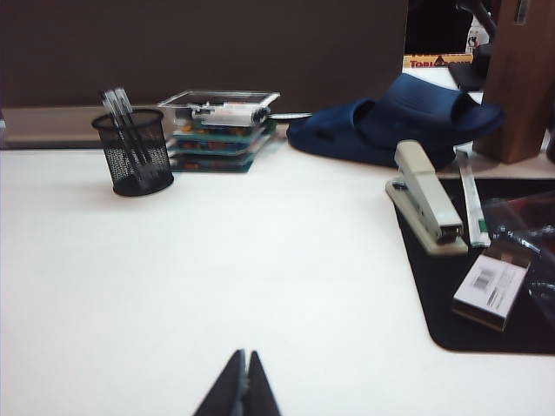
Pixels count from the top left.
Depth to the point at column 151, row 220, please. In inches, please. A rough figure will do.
Around 19 inches
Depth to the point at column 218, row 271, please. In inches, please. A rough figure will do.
Around 15 inches
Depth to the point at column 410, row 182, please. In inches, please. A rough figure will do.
Around 17 inches
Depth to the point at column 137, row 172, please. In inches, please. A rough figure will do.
Around 21 inches
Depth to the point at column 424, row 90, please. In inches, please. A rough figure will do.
Around 21 inches
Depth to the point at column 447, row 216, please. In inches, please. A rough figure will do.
Around 15 inches
